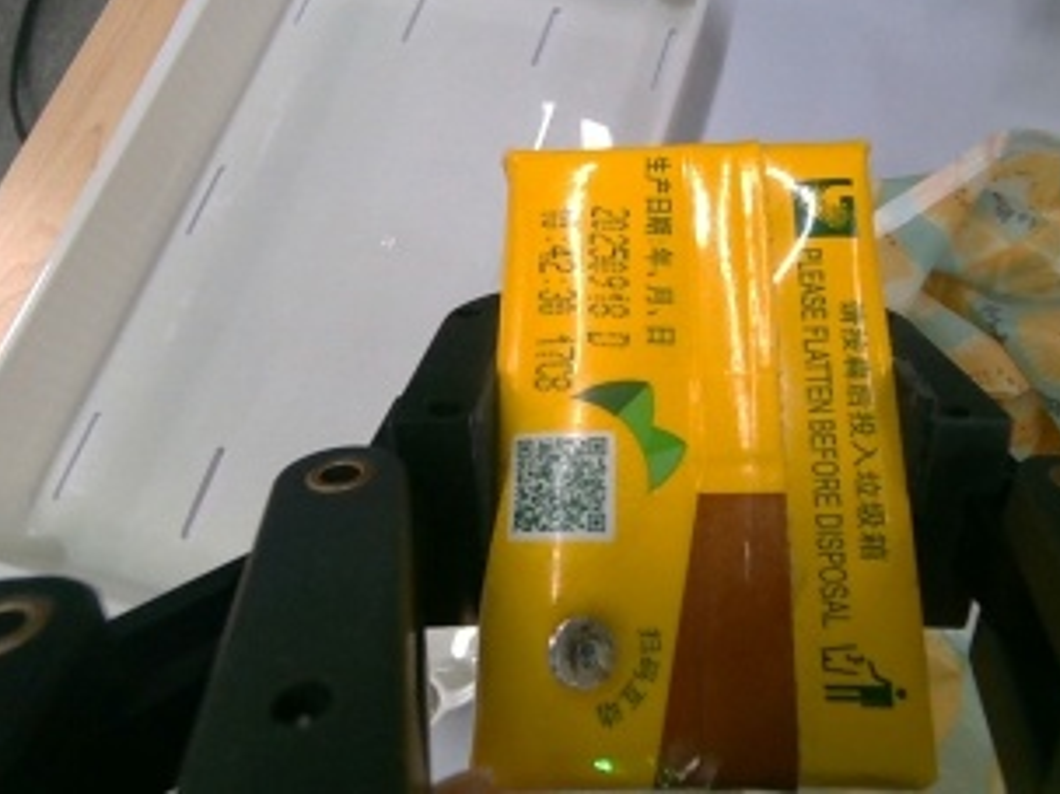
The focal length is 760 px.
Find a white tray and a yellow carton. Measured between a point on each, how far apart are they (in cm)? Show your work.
White tray: at (288, 225), depth: about 31.8 cm
Yellow carton: at (704, 627), depth: about 8.1 cm
Difference across the image: about 17.2 cm
Depth difference = 31.8 - 8.1 = 23.7 cm
Straight-line distance = sqrt(difference across the image^2 + depth difference^2) = sqrt(17.2^2 + 23.7^2) = 29.3 cm
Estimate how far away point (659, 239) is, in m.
0.096
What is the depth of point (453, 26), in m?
0.348
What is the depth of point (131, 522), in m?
0.281
